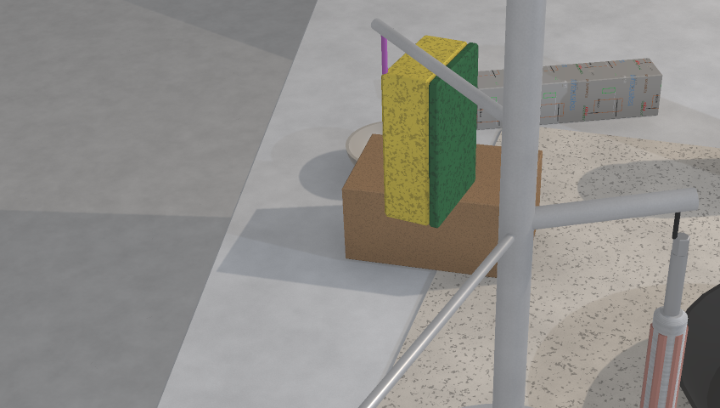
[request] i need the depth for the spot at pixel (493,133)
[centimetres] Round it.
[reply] 108
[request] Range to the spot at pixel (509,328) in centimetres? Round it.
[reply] 59
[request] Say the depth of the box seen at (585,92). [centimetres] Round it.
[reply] 108
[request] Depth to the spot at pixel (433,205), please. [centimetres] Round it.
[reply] 66
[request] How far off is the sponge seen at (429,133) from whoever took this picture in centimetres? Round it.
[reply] 64
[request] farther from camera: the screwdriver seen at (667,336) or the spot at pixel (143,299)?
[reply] spot at pixel (143,299)
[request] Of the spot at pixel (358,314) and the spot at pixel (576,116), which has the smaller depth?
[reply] spot at pixel (358,314)
